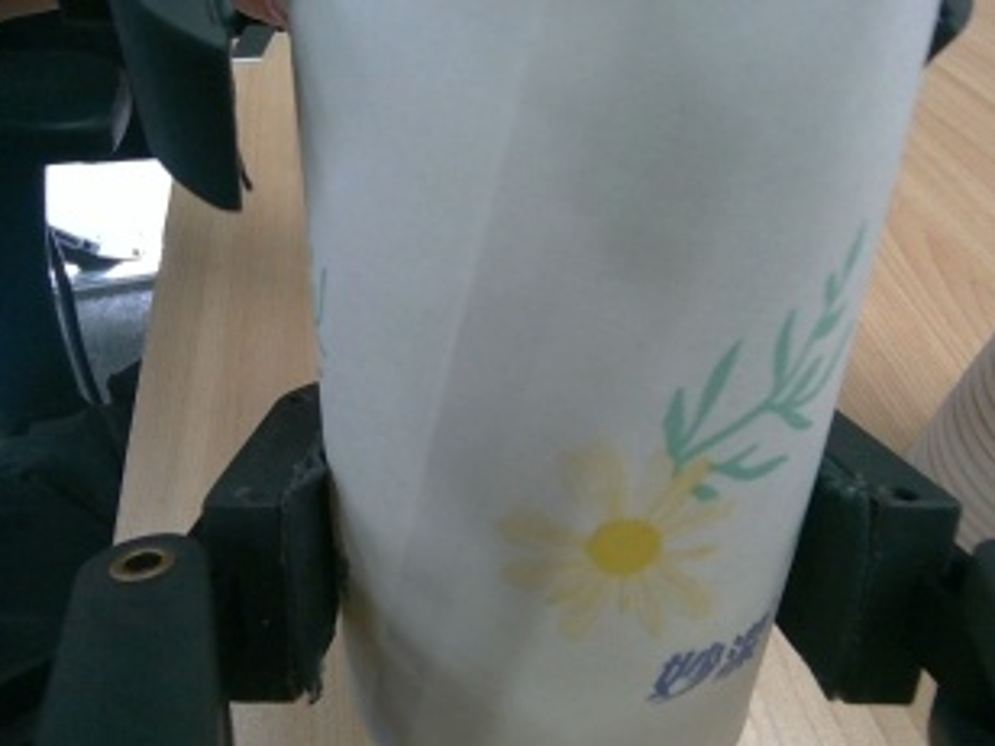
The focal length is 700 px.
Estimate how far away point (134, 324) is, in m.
1.210
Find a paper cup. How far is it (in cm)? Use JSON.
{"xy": [602, 166], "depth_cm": 4.7}
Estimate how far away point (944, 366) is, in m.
0.255
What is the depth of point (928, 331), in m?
0.266
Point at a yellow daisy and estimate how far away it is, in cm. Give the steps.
Location: (615, 557)
Opposite edges: (515, 543), (693, 536)
Size in pixels = √((693 - 515)² + (543 - 536)²) = 178 px
Actual size ≈ 1.6 cm
Distance from the camera = focal length × actual size / size in pixels = 700 × 1.6 / 178 = 6.3 cm
